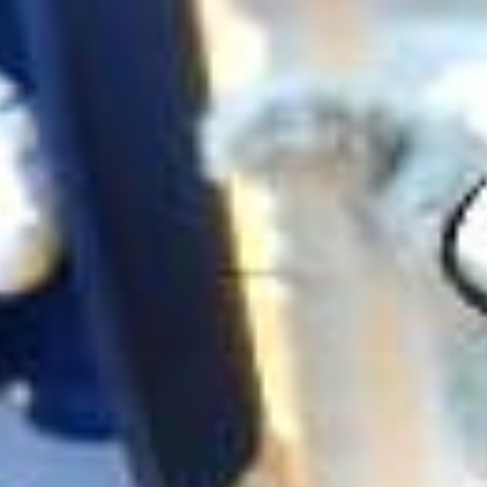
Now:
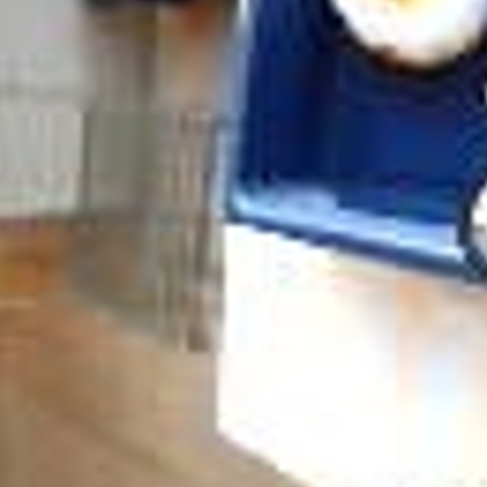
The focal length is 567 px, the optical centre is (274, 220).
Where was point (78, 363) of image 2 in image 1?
hidden
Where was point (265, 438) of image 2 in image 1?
out of view
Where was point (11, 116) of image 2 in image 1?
out of view
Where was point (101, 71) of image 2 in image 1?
out of view
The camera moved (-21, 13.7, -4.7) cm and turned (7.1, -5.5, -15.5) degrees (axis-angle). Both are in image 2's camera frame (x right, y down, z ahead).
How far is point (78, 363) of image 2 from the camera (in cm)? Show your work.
In image 1: hidden, so can't triangulate
Depth ≈ 205.8 cm
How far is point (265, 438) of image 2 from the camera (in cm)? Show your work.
In image 1: out of view, so can't triangulate
Depth ≈ 48.8 cm
